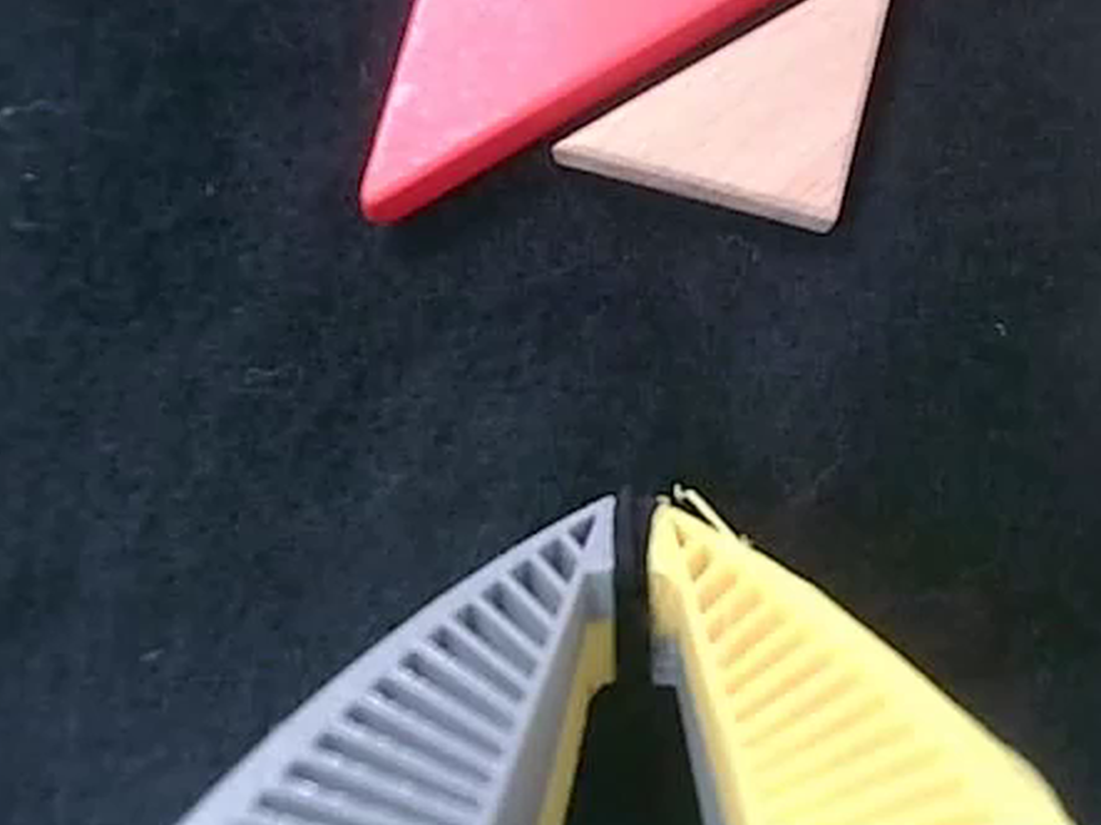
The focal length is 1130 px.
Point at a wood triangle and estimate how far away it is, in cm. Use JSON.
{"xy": [756, 115], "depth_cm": 13.1}
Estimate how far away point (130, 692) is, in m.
0.127
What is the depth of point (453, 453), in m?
0.131
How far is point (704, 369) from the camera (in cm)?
13.4
